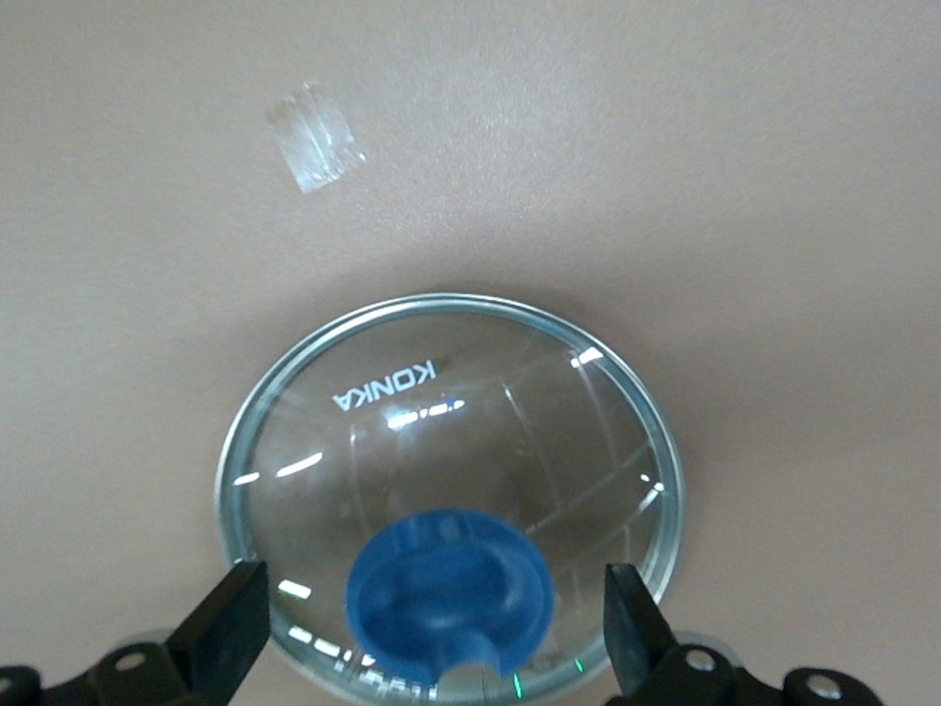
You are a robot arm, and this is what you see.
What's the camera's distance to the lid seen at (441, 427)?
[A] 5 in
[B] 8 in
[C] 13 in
[B]
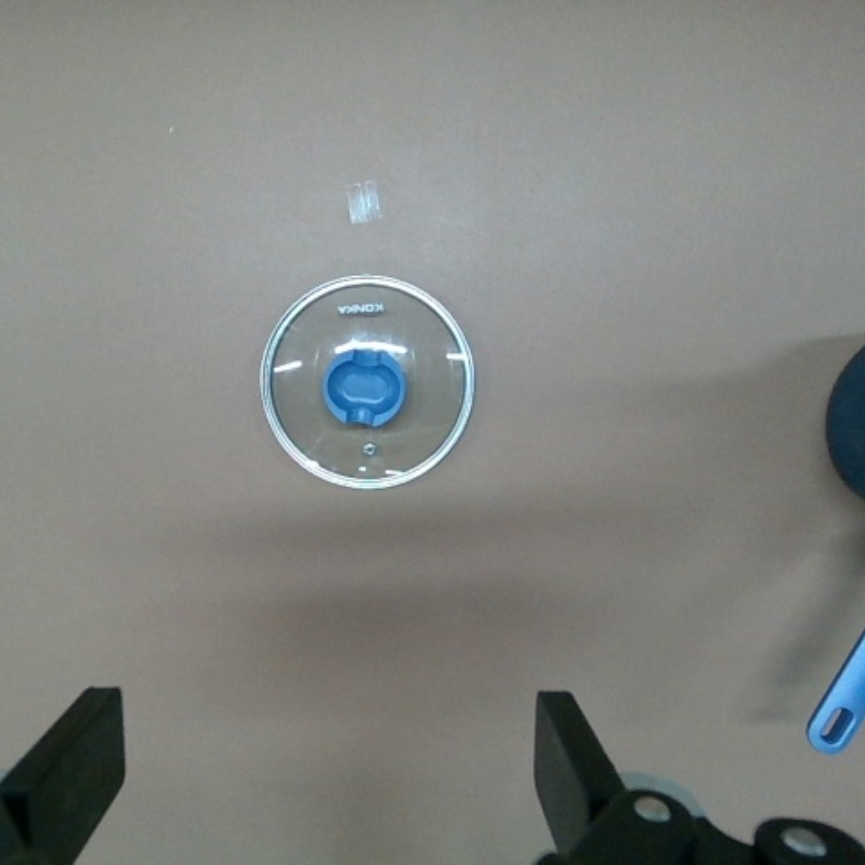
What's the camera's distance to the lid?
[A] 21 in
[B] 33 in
[A]
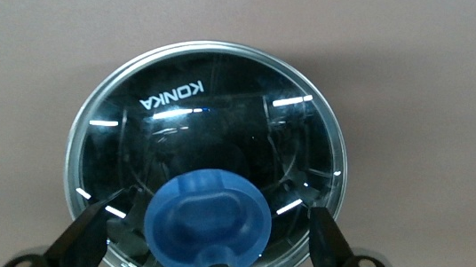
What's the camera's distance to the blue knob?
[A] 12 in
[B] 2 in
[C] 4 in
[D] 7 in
[D]
